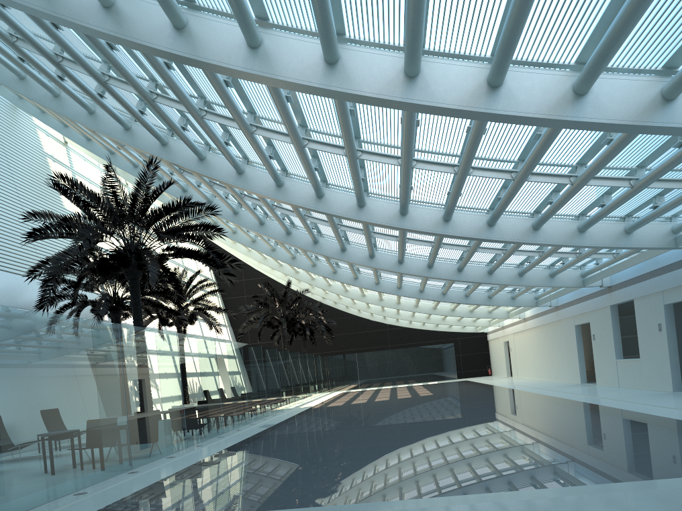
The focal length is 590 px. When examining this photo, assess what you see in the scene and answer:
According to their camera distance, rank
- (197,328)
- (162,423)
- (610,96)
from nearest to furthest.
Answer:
(610,96) < (162,423) < (197,328)

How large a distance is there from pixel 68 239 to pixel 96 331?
1618cm

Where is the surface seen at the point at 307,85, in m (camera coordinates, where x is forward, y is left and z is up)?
(7.38, 0.40, 1.96)

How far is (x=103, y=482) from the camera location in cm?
881

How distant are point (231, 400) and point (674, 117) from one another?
13.3 metres

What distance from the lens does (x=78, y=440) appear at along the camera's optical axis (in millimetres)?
8487

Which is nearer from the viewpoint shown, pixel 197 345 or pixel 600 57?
pixel 600 57

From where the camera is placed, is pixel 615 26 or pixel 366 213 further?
pixel 366 213

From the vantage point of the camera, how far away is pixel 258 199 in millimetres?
16933

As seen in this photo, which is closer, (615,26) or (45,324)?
(615,26)

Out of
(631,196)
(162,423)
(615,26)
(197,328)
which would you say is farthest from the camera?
(197,328)

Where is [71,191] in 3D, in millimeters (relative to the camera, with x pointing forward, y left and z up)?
(13029, 5789, 1341)

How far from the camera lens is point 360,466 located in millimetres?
8213

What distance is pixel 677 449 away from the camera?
712cm

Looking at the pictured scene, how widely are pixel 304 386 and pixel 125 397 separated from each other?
2061 centimetres

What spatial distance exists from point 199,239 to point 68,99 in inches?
177

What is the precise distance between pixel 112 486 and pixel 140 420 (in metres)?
2.29

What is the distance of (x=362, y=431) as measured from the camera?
1301 cm

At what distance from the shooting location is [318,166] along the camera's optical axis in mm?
12731

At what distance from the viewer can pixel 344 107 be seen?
8552 millimetres

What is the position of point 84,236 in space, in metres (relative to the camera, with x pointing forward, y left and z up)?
(12.34, 5.28, 0.38)

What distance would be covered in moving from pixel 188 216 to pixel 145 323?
1112 cm

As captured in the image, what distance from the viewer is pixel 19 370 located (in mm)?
7479
